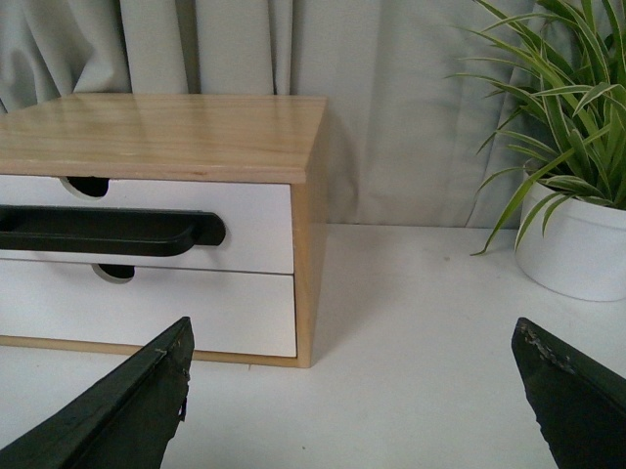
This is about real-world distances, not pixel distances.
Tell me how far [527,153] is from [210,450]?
476 mm

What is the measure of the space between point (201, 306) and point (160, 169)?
0.425 feet

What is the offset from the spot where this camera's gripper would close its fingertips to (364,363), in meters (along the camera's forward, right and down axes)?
(0.294, 0.044, 0.104)

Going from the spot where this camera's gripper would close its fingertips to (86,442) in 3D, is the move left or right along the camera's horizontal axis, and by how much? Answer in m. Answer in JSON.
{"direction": "left", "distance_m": 0.045}

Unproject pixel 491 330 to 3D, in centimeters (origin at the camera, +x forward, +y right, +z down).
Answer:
(43.7, 20.1, 10.3)

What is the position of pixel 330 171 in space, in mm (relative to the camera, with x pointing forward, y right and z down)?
(586, 25, -102)

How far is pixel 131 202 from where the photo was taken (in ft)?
0.99

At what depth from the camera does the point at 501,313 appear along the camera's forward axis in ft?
1.52

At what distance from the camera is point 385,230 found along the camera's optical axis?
624 mm

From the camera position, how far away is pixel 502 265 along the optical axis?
54.1 cm

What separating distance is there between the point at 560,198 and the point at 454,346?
0.656ft

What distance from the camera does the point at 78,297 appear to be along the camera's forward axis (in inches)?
14.22

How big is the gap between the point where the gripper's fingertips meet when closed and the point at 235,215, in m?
0.21

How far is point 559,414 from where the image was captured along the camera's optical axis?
0.271 feet

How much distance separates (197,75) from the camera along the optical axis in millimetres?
538

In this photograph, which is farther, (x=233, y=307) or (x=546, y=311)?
(x=546, y=311)

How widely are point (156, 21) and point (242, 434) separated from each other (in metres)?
0.49

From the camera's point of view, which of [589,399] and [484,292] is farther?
[484,292]

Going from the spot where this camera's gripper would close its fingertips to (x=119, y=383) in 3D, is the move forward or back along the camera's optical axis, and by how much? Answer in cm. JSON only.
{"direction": "back", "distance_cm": 2.6}

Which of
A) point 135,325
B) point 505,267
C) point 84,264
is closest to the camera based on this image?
point 84,264

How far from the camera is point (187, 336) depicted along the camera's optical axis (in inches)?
3.82

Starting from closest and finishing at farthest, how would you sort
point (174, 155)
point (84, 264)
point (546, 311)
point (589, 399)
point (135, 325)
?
point (589, 399) < point (174, 155) < point (84, 264) < point (135, 325) < point (546, 311)

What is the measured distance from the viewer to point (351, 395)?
1.190 ft

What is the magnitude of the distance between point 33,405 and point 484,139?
60.6cm

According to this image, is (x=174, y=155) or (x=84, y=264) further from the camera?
(x=84, y=264)

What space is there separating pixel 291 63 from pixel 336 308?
1.046ft

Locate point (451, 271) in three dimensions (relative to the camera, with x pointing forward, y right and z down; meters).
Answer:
(0.531, 0.188, 0.044)
